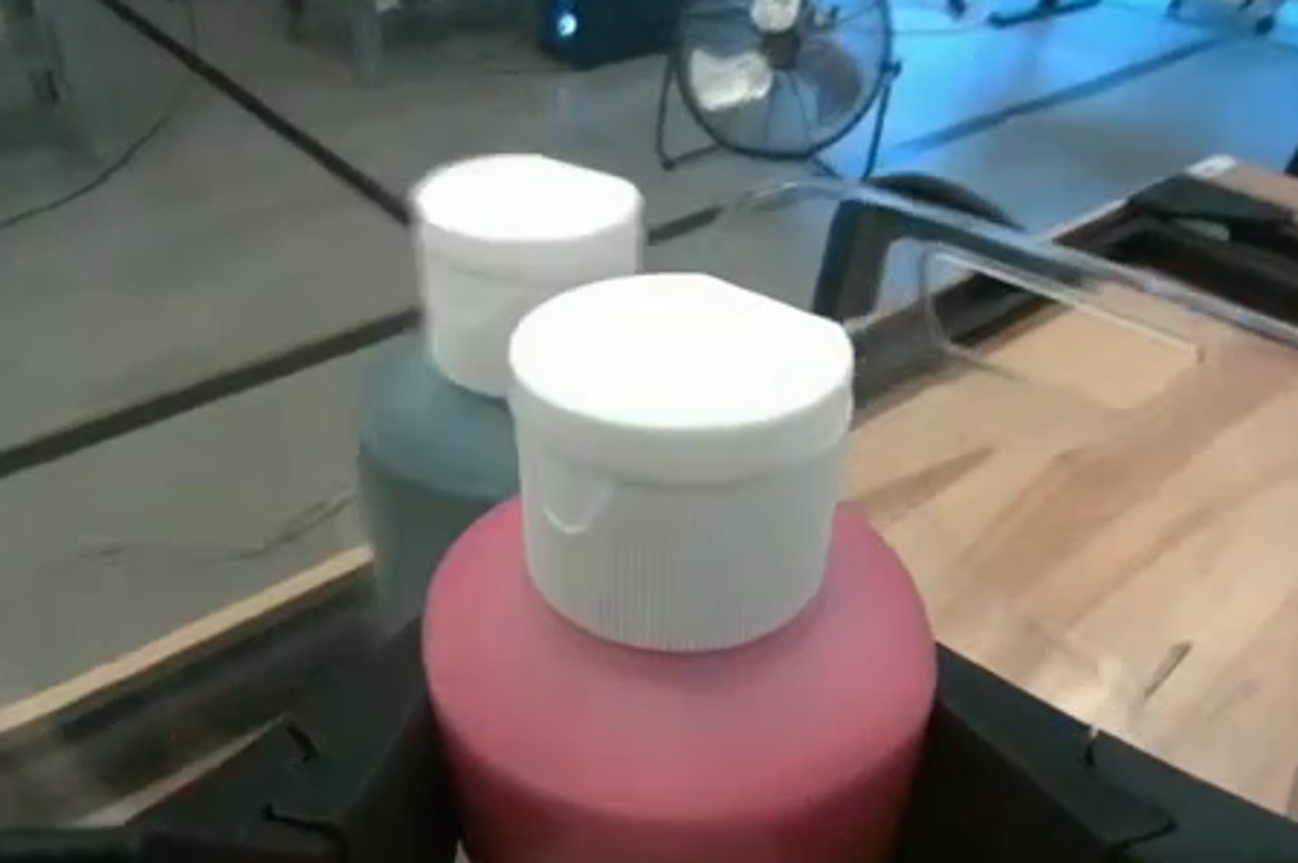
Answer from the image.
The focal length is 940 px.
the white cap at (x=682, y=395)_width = 1 in.
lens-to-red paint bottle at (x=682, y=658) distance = 3 in.
